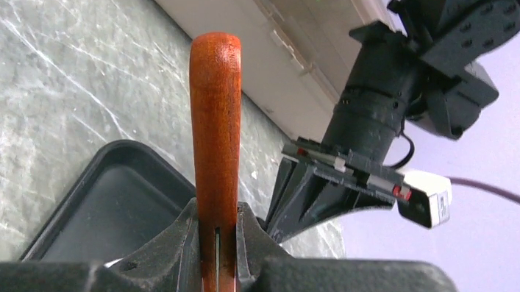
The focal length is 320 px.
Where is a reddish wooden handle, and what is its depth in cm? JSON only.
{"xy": [215, 46], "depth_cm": 8.6}
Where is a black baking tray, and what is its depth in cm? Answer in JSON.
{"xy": [129, 195], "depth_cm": 27.8}
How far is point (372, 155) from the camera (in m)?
0.27
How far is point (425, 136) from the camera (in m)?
0.58
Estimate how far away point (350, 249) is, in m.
0.60
